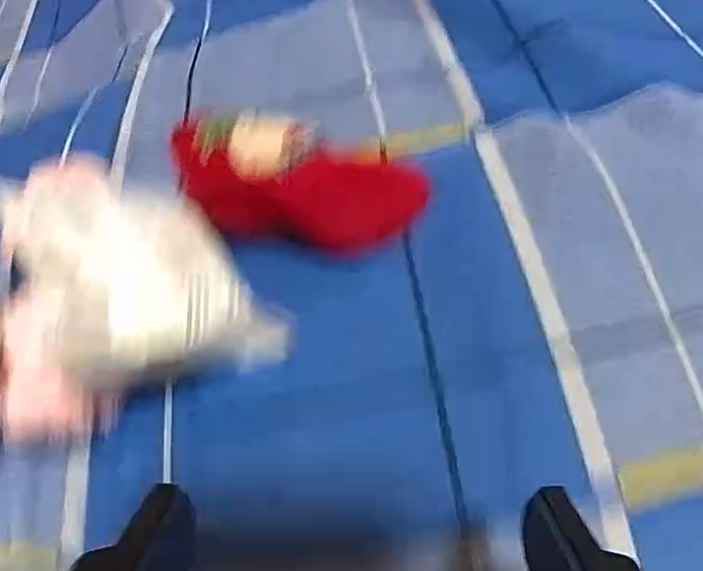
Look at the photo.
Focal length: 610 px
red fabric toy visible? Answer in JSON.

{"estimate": true}

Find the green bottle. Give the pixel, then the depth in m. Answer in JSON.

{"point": null, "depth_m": null}

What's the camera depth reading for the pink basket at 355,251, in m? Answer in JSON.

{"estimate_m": null}

